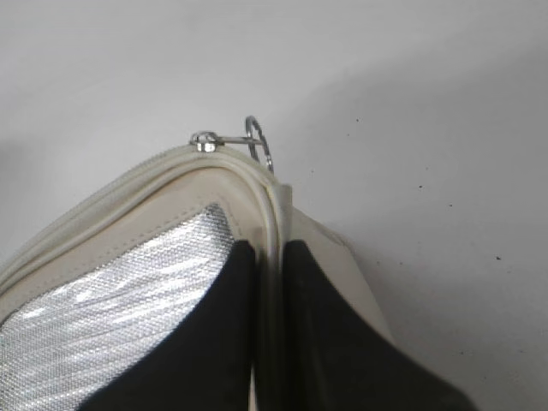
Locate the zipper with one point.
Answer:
(129, 183)

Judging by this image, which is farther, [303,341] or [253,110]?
[253,110]

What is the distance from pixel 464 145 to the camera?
246 millimetres

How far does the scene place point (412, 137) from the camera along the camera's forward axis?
258 millimetres

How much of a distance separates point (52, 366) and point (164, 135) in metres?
0.22

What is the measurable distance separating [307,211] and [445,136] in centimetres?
9.5

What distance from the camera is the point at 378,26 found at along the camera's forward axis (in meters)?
0.29

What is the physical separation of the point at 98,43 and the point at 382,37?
271mm

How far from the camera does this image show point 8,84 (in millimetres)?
444

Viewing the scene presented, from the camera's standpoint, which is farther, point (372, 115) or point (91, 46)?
point (91, 46)

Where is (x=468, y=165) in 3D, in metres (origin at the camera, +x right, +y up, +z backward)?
(0.111, 0.014, -0.242)

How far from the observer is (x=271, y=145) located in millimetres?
296

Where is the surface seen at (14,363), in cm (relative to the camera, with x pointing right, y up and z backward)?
(-9.2, -6.2, -15.0)

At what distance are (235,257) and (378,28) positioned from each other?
0.23m

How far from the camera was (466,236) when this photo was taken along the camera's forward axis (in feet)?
0.77

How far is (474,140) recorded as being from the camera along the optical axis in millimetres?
244

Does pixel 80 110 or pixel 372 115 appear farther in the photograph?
pixel 80 110

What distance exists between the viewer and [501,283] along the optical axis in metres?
0.22
